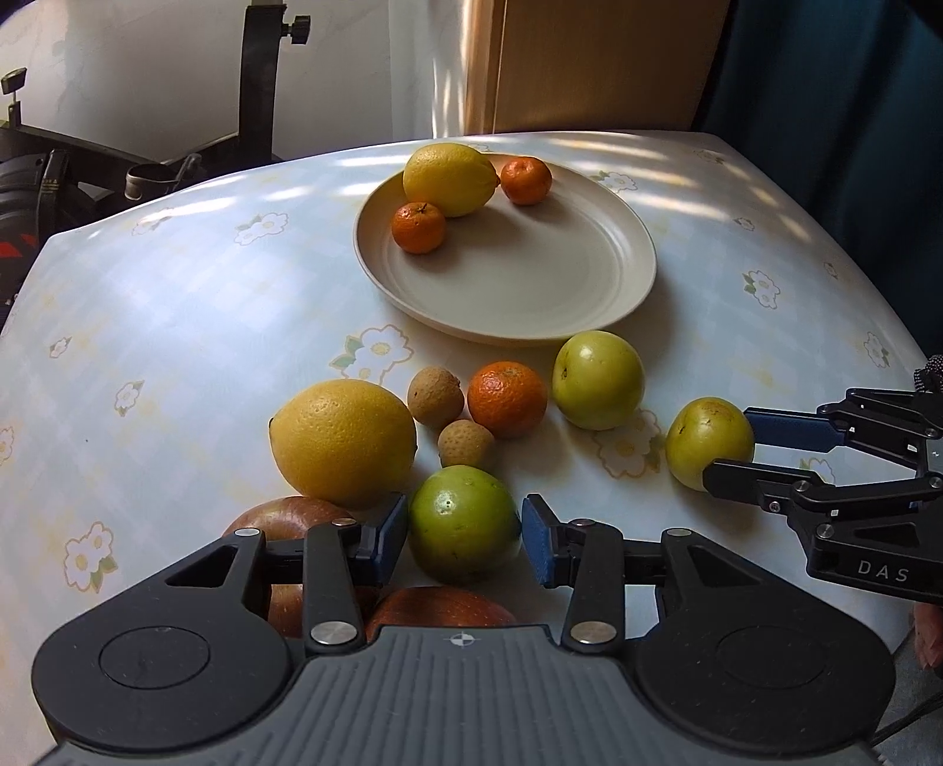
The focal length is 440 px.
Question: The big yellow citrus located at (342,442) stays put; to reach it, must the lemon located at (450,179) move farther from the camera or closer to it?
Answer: closer

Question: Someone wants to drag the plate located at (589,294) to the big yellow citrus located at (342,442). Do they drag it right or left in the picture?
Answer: left

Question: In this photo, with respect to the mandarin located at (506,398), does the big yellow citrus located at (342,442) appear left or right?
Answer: left

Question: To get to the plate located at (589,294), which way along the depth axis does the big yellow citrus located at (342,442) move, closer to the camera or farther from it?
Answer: farther

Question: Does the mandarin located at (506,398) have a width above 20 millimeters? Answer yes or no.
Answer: Yes.

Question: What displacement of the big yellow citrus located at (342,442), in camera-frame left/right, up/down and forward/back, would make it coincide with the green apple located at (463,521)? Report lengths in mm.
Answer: 45 to the right, 24 down and 16 back

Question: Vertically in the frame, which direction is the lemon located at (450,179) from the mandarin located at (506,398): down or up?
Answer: up

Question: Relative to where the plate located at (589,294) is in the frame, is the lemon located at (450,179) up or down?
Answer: up

